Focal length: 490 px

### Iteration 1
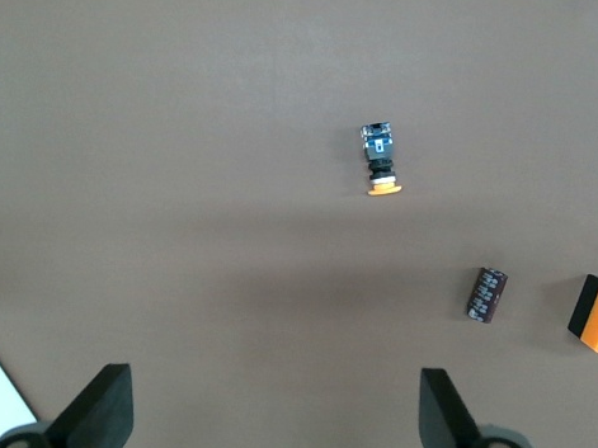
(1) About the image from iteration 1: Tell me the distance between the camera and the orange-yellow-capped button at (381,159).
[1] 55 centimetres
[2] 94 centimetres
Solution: 1

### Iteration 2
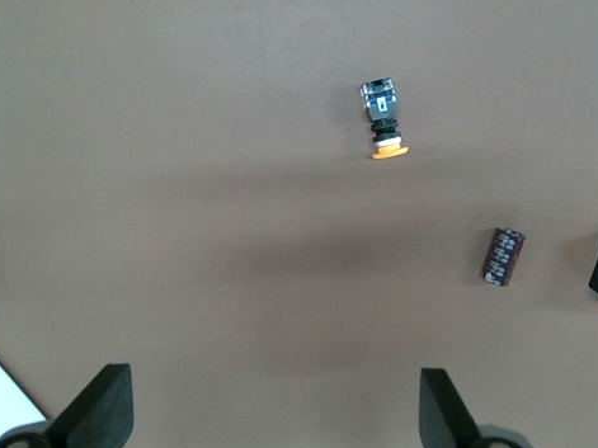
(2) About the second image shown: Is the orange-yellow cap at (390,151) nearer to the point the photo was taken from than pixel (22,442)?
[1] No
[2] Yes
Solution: 1
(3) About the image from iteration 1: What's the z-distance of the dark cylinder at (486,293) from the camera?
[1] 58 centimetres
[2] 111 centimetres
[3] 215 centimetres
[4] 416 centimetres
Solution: 1

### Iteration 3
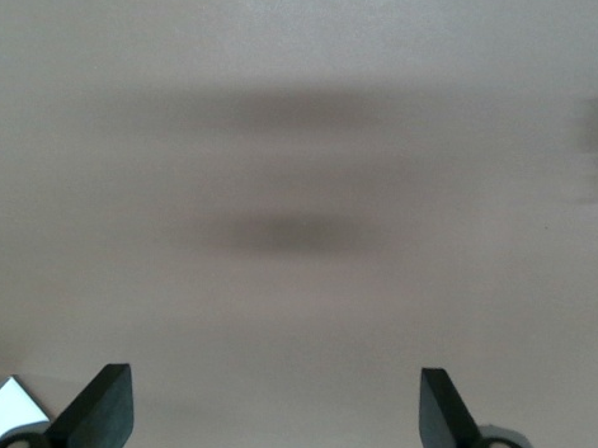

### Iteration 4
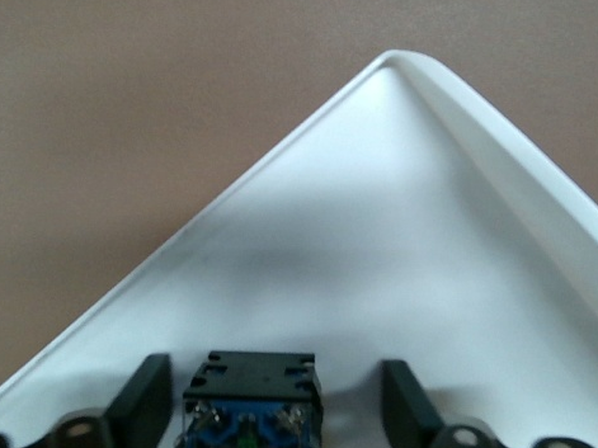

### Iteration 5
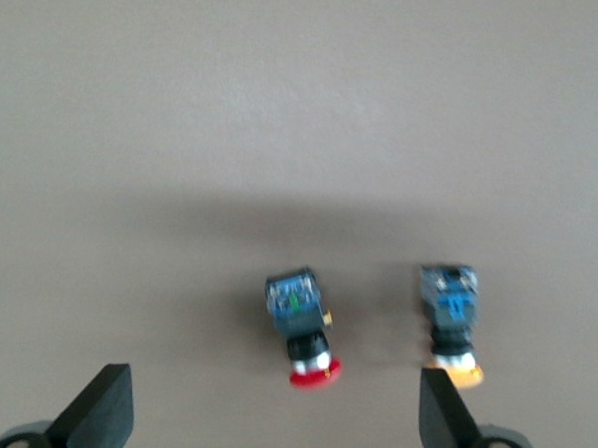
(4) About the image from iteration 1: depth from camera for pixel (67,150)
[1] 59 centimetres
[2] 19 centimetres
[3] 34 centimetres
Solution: 1
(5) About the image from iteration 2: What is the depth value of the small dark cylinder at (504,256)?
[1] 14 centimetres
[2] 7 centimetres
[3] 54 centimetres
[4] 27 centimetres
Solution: 3
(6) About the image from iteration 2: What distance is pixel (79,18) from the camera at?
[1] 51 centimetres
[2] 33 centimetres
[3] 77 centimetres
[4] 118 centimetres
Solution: 1
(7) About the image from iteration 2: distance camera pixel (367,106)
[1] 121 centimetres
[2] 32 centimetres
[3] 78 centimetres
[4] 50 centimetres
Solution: 4
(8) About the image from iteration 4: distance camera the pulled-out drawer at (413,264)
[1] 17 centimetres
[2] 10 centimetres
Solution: 1
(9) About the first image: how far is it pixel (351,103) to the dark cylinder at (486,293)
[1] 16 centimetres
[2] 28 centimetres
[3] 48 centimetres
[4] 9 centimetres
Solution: 2
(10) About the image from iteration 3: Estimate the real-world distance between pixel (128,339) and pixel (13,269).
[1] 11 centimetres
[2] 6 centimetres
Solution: 1
